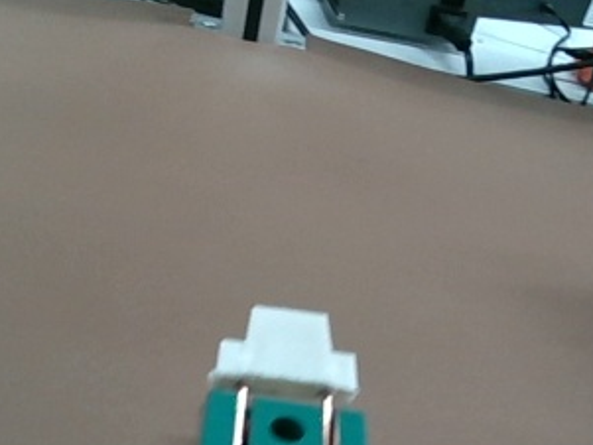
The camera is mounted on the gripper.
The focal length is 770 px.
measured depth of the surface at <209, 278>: 11.9 in
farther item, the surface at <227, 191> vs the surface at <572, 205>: the surface at <572, 205>
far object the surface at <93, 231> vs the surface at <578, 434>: the surface at <93, 231>
